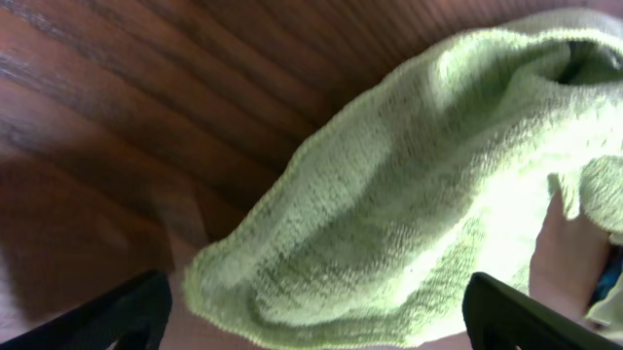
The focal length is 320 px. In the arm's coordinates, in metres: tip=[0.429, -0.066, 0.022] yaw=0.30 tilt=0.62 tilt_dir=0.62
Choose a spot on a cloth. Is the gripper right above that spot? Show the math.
Cloth: at (403, 207)
Going straight down, the gripper lands at: (272, 252)
Gap right in the picture ~ 0.054 m
Gap up in the picture ~ 0.011 m
Picture right, in the arm's axes = (cos(yaw), sin(yaw)) = (cos(0.30), sin(0.30)) = (0.955, 0.296)
Picture up, in the arm's axes = (-sin(yaw), cos(yaw)) = (-0.296, 0.955)
Move = gap right * picture right + gap up * picture up = 0.054 * (0.955, 0.296) + 0.011 * (-0.296, 0.955) = (0.048, 0.026) m
Goal = tip + move = (0.429, -0.066) + (0.048, 0.026) = (0.477, -0.040) m
Length of the move = sqrt(0.048**2 + 0.026**2) = 0.055 m
Lined up (within 0.02 m)? 0.055 >= 0.02, so no
